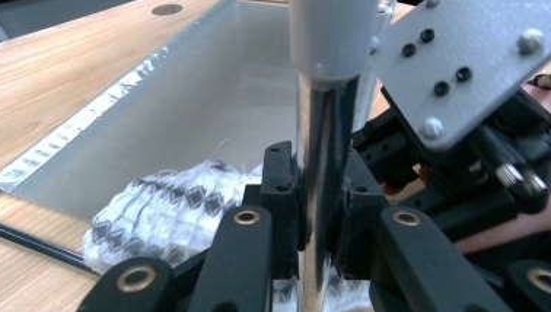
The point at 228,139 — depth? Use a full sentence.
From the look of it, the point at 228,139 is 28.1 cm from the camera.
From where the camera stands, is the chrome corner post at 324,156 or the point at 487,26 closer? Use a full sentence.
Of the point at 487,26 and the chrome corner post at 324,156, the one nearer the lens is the chrome corner post at 324,156.
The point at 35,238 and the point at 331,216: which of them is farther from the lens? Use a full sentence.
Looking at the point at 35,238 and the point at 331,216, the one further back is the point at 35,238.
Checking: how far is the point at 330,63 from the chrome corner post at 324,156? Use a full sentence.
The distance separating the point at 330,63 and the chrome corner post at 324,156 is roughly 2.2 cm.
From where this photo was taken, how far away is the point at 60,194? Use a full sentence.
In this image, the depth of the point at 60,194 is roughly 24.2 cm.
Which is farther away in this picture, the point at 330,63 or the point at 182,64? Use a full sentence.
Between the point at 330,63 and the point at 182,64, the more distant from the lens is the point at 182,64.
